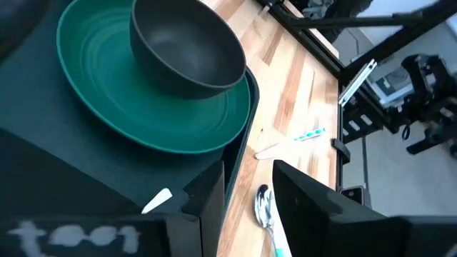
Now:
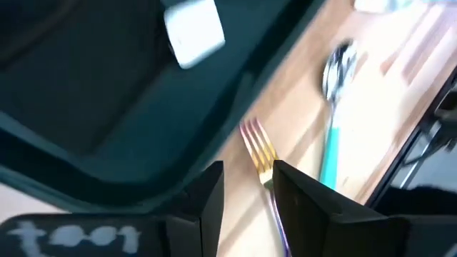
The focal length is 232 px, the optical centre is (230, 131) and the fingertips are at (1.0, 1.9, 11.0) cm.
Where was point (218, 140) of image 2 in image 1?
out of view
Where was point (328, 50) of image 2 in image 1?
[252, 192]
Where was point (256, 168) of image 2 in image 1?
out of view
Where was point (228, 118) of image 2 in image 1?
out of view
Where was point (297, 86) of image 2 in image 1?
[239, 225]
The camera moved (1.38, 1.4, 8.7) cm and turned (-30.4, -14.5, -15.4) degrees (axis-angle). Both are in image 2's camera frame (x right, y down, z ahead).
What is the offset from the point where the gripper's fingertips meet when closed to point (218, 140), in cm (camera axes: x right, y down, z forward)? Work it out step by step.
In image 1: out of view, so can't triangulate
Depth ≈ 21.1 cm
Right of the camera = (x − centre x) × depth ÷ focal length = (218 − 230) × 21.1 ÷ 232 = -1.1 cm
Down from the camera = (y − centre y) × depth ÷ focal length = (140 − 131) × 21.1 ÷ 232 = 0.8 cm
Offset = (right, down, depth) − fingertips = (-1.1, 0.8, 21.1) − (1.0, 1.9, 11.0) = (-2.1, -1.1, 10.1) cm
Would closing now pinch that exact spot? no
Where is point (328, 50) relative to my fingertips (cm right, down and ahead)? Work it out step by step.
In image 1: (252, 192)
Lens distortion: small
Without the rotation = (252, 192) rotated by (30.4, 14.5, 15.4) degrees = (314, 79)
Disparity in y = 79 − 50 = 29 px
Pixels from centre = 79 − 131 = -52 px
Depth = (focal length × move down − pixels from centre × move ahead) ÷ disparity = (232 × 1.4 − (-52) × 8.7) ÷ 29 = (324.8 − (-452.4)) ÷ 29 = 777.2 ÷ 29 = 26.8 cm
Right of the camera = (x − centre x) × depth ÷ focal length = (328 − 230) × 26.8 ÷ 232 = 11.3 cm
Down from the camera = (y − centre y) × depth ÷ focal length = (50 − 131) × 26.8 ÷ 232 = -9.4 cm
Offset = (right, down, depth) − fingertips = (11.3, -9.4, 26.8) − (1.0, 1.9, 11.0) = (10.3, -11.3, 15.8) cm
Would closing now pinch that exact spot? no
